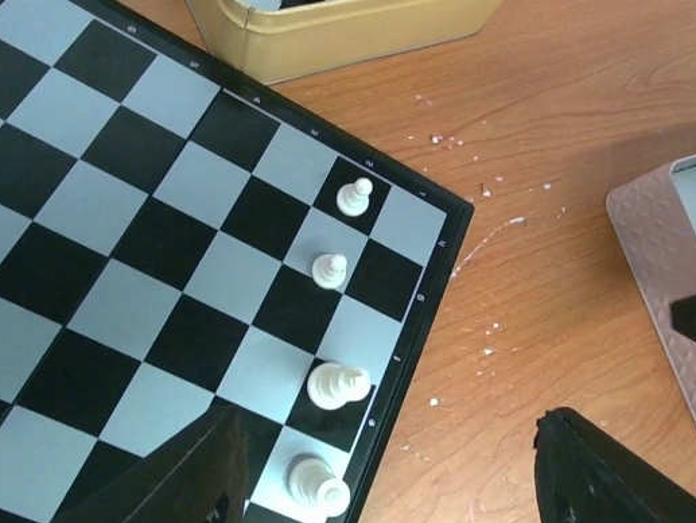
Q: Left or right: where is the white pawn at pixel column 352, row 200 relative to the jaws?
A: left
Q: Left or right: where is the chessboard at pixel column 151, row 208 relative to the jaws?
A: left
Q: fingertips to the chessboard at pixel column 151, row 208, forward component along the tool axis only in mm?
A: 140 mm
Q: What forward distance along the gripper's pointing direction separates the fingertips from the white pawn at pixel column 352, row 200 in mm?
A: 166 mm
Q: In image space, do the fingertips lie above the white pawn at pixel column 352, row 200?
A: no
